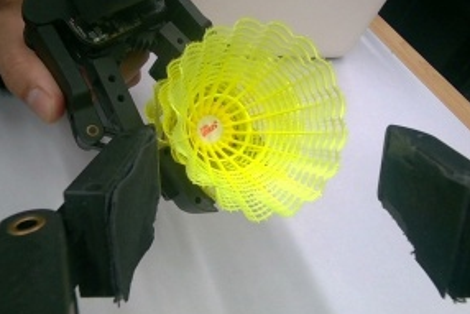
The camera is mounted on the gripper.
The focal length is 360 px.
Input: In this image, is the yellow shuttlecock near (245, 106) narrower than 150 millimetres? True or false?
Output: True
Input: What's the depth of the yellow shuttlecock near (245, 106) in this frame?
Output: 167 millimetres.
